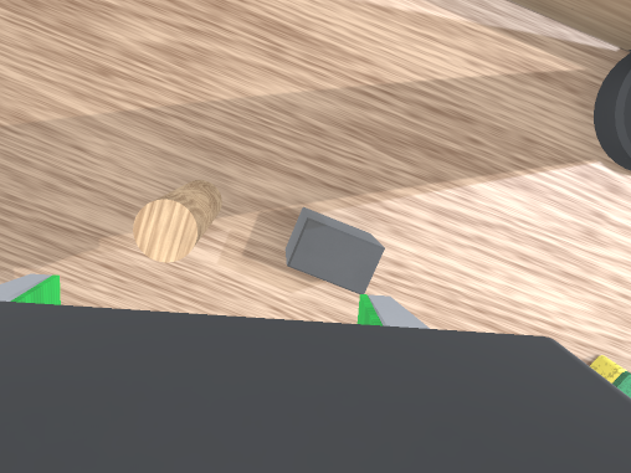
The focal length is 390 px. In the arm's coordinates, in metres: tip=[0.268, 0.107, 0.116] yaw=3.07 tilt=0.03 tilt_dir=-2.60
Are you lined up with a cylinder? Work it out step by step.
Cylinder: at (177, 221)
Going straight down, the gripper lands at: (248, 203)
Gap right in the image: about -0.030 m
Gap up in the image: about 0.005 m, after correcting for the viewing angle (in raw pixels, the point is below the landing spot)
Image right, in the arm's axes = (cos(yaw), sin(yaw)) = (cos(3.07), sin(3.07)) = (-0.997, 0.072)
Image up, in the arm's axes = (-sin(yaw), cos(yaw)) = (-0.072, -0.997)
Move = gap right * image right + gap up * image up = -0.030 * (-0.997, 0.072) + 0.005 * (-0.072, -0.997) = (0.030, -0.007) m
Goal = tip + move = (0.268, 0.107) + (0.030, -0.007) = (0.298, 0.100) m
Distance to move = sqrt(0.030^2 + (-0.007)^2) = 0.031 m
Lined up (within 0.02 m)? 0.031 >= 0.02, so no
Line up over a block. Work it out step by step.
Block: at (333, 251)
Going straight down, the gripper lands at: (248, 203)
Gap right in the image: about 0.057 m
Gap up in the image: about -0.020 m
Image right, in the arm's axes = (cos(yaw), sin(yaw)) = (cos(3.07), sin(3.07)) = (-0.997, 0.072)
Image up, in the arm's axes = (-sin(yaw), cos(yaw)) = (-0.072, -0.997)
Move = gap right * image right + gap up * image up = 0.057 * (-0.997, 0.072) + (-0.020) * (-0.072, -0.997) = (-0.055, 0.024) m
Goal = tip + move = (0.268, 0.107) + (-0.055, 0.024) = (0.213, 0.131) m
Distance to move = sqrt((-0.055)^2 + 0.024^2) = 0.060 m
Lined up to begin with (within 0.02 m)? 0.060 >= 0.02, so no
